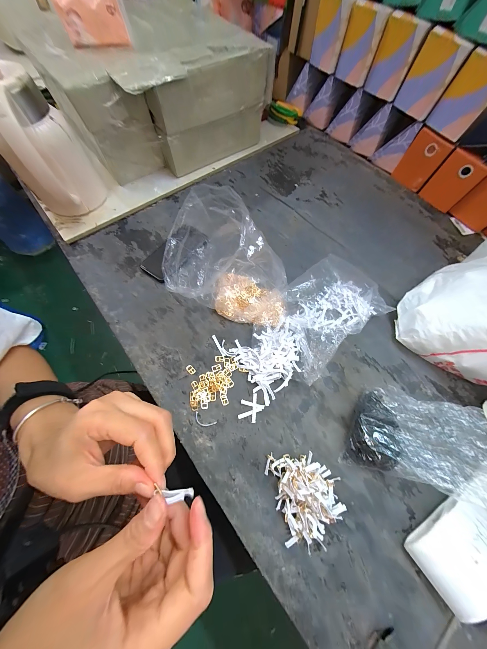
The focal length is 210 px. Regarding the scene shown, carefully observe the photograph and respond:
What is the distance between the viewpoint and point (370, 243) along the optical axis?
1.780ft

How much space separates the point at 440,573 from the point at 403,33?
1003 millimetres

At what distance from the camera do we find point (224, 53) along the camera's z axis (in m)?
0.495

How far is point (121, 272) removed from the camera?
49.2 cm

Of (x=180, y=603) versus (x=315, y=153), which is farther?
(x=315, y=153)

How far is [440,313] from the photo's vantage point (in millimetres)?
392

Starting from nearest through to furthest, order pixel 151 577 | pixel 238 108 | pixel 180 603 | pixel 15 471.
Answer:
pixel 180 603 < pixel 151 577 < pixel 15 471 < pixel 238 108

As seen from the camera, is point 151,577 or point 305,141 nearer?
point 151,577

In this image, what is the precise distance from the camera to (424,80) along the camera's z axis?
48.2cm

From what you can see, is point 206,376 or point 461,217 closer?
point 206,376

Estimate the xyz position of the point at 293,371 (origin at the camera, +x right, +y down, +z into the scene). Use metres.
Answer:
(0.094, 0.089, 0.394)

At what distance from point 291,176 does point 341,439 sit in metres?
0.702

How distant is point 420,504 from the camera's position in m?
0.327

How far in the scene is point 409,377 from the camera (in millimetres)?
414

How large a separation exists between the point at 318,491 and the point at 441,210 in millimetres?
783

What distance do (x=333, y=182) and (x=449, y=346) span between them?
20.75 inches

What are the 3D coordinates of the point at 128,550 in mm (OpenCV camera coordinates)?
(-70, 138, 127)

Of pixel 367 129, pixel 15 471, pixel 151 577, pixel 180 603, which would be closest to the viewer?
pixel 180 603

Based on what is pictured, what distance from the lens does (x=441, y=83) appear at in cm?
46.7

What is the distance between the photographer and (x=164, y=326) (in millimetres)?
445

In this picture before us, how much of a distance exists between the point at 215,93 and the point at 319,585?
93.6cm

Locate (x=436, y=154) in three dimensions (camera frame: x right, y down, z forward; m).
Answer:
(0.497, -0.437, 0.537)

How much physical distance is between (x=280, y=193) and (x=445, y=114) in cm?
40.3
